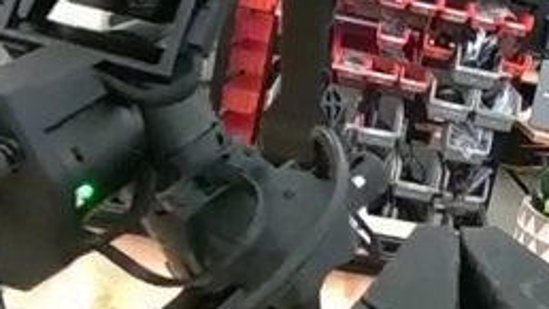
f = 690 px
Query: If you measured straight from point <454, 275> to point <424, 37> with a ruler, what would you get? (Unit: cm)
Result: approximately 218 cm
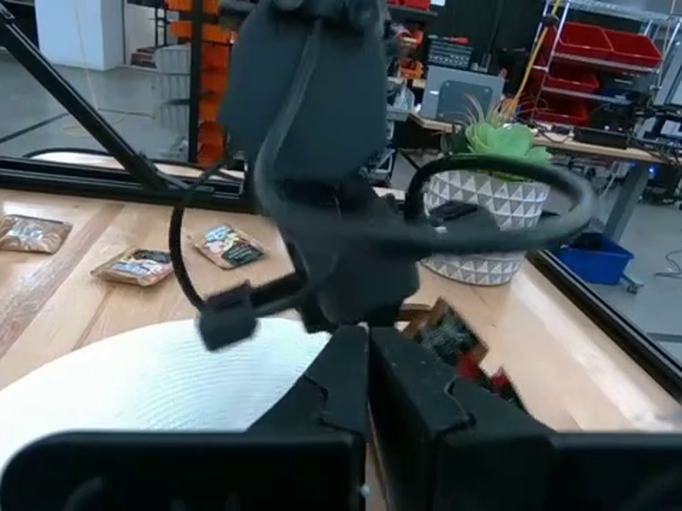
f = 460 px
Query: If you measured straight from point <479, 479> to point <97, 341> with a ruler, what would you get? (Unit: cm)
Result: approximately 36 cm
